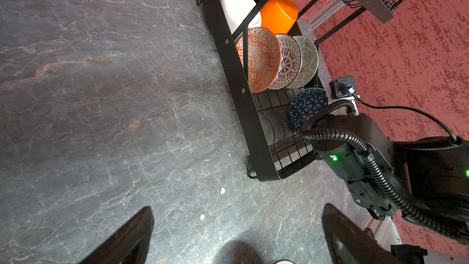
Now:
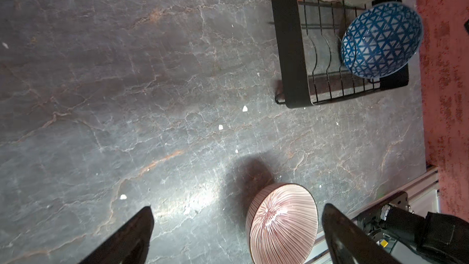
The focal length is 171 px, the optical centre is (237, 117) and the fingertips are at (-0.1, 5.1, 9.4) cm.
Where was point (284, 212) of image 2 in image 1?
out of view
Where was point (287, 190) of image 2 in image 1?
out of view
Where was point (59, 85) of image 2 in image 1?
[23, 222]
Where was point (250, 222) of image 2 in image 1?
out of view
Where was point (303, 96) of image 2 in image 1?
[271, 172]
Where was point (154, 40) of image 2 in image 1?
[133, 148]
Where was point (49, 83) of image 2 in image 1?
[10, 223]
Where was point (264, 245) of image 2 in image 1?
out of view
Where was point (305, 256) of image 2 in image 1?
out of view
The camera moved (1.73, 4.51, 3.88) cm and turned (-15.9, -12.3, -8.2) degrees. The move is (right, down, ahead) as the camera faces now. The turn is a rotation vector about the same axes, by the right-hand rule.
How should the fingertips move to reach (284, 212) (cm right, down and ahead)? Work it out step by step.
In image 1: out of view, so can't triangulate
Depth ≈ 27.6 cm
Right of the camera ≈ 7.6 cm
Down from the camera ≈ 14.4 cm
Offset = (right, down, depth) − fingertips = (7.6, 14.4, 27.6) − (-0.1, 5.1, 9.4) = (7.7, 9.3, 18.2) cm
Would the fingertips close on that exact spot? no
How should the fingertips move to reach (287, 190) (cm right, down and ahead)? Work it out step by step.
In image 1: out of view, so can't triangulate
Depth ≈ 24.9 cm
Right of the camera ≈ 7.3 cm
Down from the camera ≈ 9.9 cm
Offset = (right, down, depth) − fingertips = (7.3, 9.9, 24.9) − (-0.1, 5.1, 9.4) = (7.4, 4.8, 15.5) cm
Would the fingertips close on that exact spot? no
